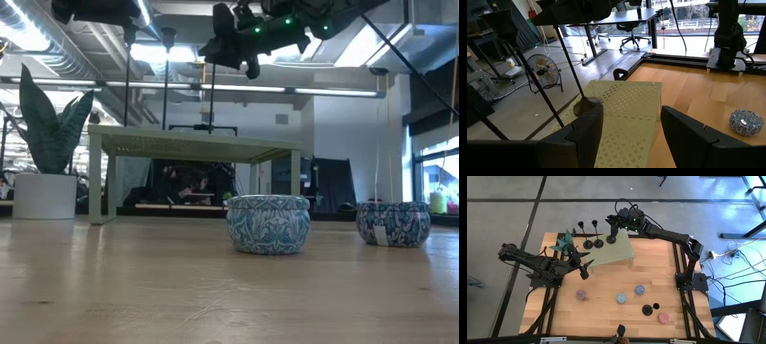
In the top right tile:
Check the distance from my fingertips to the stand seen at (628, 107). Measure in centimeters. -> 23.8
